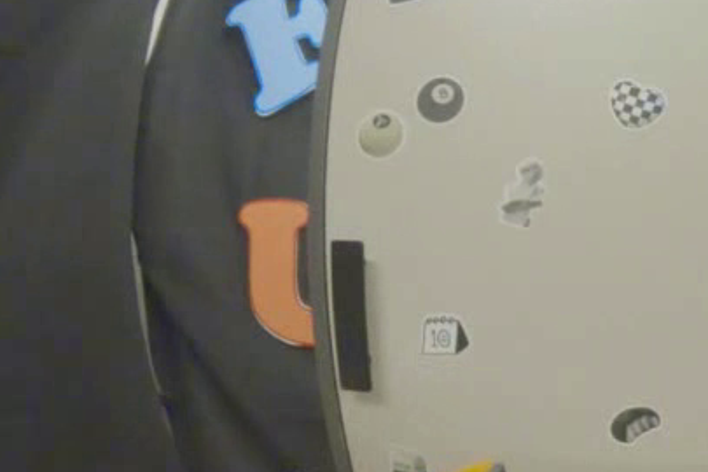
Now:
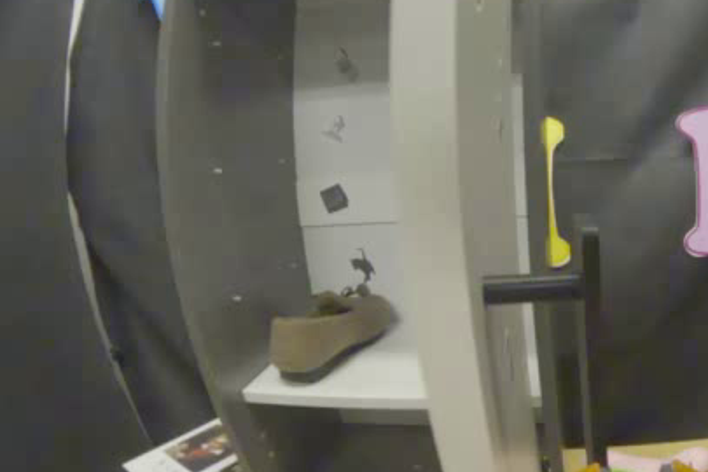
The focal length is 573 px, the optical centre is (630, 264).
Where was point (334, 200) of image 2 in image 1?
hidden
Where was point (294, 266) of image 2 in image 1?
hidden
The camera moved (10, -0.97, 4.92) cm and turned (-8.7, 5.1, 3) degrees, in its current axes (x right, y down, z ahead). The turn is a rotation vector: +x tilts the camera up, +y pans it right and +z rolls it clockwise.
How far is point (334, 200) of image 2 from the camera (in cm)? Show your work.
In image 1: hidden, so can't triangulate
Depth ≈ 73.0 cm
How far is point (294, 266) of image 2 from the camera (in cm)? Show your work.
In image 1: hidden, so can't triangulate
Depth ≈ 70.4 cm
